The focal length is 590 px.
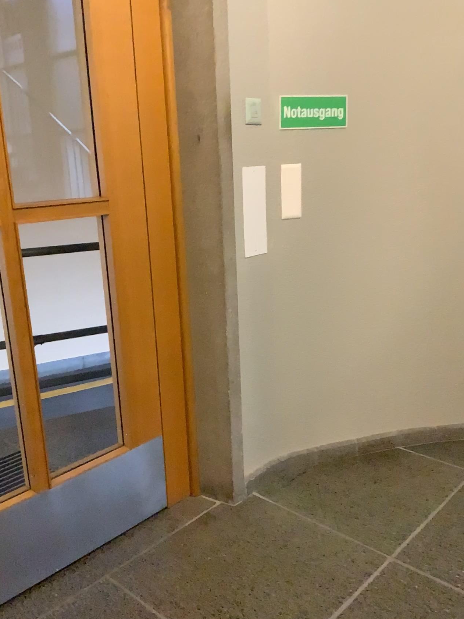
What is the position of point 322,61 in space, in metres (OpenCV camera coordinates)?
(0.35, -0.94, 2.24)

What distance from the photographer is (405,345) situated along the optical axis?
2.66 meters

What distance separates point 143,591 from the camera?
6.18 feet

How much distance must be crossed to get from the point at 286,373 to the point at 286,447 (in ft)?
1.14

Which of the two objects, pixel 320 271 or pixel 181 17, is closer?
pixel 181 17

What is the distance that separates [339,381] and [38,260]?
1.56 m

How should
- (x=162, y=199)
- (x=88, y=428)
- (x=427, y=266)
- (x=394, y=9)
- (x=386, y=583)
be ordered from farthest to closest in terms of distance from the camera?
(x=88, y=428) > (x=427, y=266) > (x=394, y=9) > (x=162, y=199) > (x=386, y=583)

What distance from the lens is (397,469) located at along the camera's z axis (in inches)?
99.6

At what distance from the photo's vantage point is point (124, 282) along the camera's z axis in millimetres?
1987

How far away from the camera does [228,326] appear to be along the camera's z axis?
7.12ft

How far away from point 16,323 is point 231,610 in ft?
3.56

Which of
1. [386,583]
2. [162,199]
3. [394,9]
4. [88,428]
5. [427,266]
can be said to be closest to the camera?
[386,583]

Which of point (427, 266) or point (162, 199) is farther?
point (427, 266)

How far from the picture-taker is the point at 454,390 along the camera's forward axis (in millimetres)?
2755

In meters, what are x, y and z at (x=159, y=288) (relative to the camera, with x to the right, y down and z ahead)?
(-0.26, -0.08, 2.14)

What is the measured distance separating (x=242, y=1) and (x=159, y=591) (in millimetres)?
2002

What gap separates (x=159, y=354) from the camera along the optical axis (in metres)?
2.19

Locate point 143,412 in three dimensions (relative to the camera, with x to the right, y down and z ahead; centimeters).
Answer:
(-33, 38, 219)

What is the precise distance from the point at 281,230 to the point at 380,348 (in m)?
0.74

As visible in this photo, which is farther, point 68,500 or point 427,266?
point 427,266

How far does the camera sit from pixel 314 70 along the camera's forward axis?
7.34 ft

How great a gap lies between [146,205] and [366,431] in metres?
1.47

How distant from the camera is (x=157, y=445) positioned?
225cm
